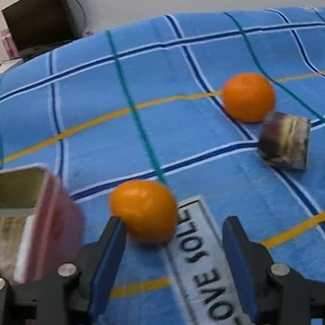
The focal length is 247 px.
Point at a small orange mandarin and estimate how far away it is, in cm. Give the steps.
Pixel: (144, 210)
Endpoints: (110, 211), (177, 211)
Size in pixels = 177 - 110 = 67 px
Physical size ~ 3.7 cm
Distance from the camera = focal length * physical size / size in pixels = 247 * 3.7 / 67 = 13.6 cm
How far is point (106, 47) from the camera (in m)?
0.257
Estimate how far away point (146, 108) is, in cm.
22.7
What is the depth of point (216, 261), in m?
0.127
